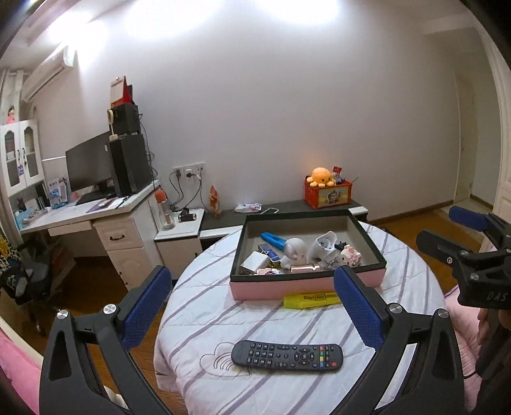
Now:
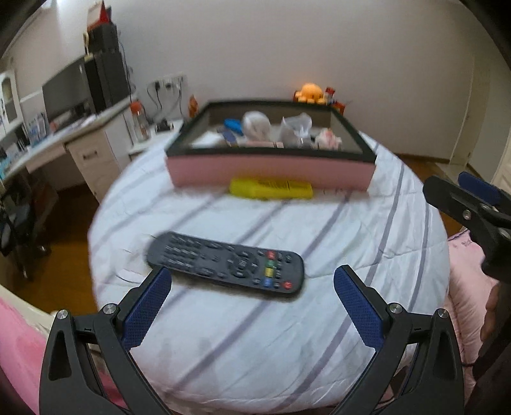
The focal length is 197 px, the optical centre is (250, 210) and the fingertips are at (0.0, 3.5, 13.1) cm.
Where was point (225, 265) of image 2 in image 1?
[293, 358]
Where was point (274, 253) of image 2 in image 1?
[323, 347]
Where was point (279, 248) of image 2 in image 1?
[324, 343]
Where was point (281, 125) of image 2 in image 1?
[314, 243]
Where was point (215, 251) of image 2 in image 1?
[284, 351]
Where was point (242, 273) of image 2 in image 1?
[305, 362]
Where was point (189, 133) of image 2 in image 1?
[239, 253]
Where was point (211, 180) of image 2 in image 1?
[267, 297]
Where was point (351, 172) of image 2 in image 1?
[369, 277]
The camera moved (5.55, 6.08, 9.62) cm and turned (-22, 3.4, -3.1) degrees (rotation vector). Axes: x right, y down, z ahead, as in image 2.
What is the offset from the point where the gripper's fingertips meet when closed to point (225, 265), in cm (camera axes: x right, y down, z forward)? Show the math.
Same point in image 1: (293, 358)
Lens distortion: too large to triangulate
Depth by eye: about 16.6 cm
Right of the camera: about -2.2 cm
Down from the camera: about 4.8 cm
Offset = (right, down, depth) - fingertips = (-2.2, 4.8, 16.6) - (0.0, 3.5, 13.1) = (-2.2, 1.3, 3.5) cm
Is that point where the fingertips would close? no
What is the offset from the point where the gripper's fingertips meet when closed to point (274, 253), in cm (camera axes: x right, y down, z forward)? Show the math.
Same point in image 1: (323, 347)
Lens distortion: too large to triangulate
Depth by eye: about 17.3 cm
Right of the camera: about 2.2 cm
Down from the camera: about 3.9 cm
Offset = (right, down, depth) - fingertips = (2.2, 3.9, 17.3) - (0.0, 3.5, 13.1) = (2.2, 0.4, 4.2) cm
Is that point where the fingertips would close? no
